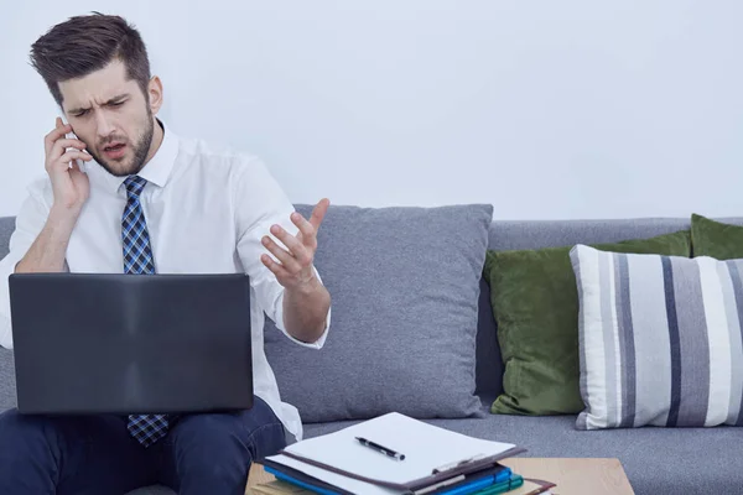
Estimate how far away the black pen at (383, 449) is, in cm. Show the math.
Opposite edges: (355, 437), (404, 459)
True span parallel to the image plane ≈ 9.0 cm
Span in pixels = √((404 - 355)² + (459 - 437)²) = 54 px
Focal length ≈ 1820 px
Distance = focal length · true span / span in pixels = 1820 · 9.0 / 54 = 303.3 cm
